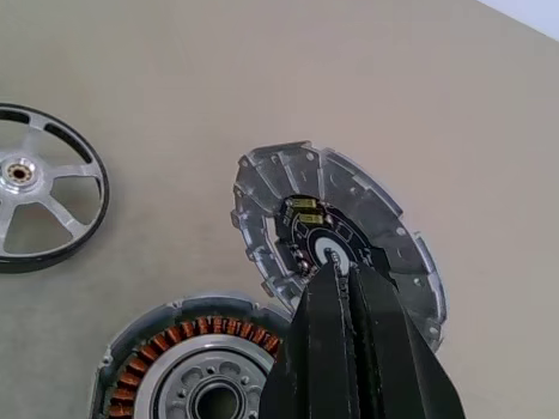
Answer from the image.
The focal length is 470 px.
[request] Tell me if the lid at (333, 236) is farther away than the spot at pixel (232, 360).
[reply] no
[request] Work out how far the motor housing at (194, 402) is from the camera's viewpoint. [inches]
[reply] Approximately 6.4 inches.
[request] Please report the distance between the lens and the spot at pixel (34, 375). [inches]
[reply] About 7.5 inches.
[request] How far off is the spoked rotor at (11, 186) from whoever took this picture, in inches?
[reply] Depth: 9.0 inches.
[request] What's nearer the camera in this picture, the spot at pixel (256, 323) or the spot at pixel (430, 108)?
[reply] The spot at pixel (256, 323) is nearer.
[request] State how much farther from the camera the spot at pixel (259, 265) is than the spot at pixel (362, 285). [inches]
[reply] Looks like 2.8 inches.
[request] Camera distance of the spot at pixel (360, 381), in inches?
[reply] Roughly 2.8 inches from the viewpoint.
